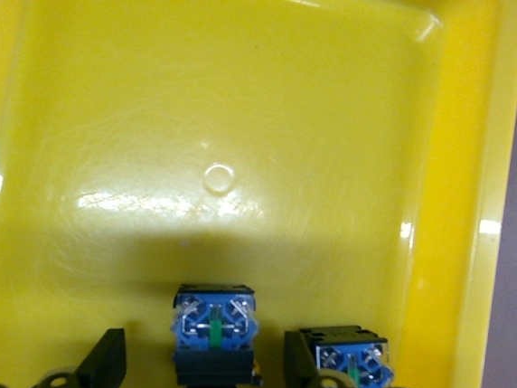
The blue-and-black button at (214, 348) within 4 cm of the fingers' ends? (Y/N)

Y

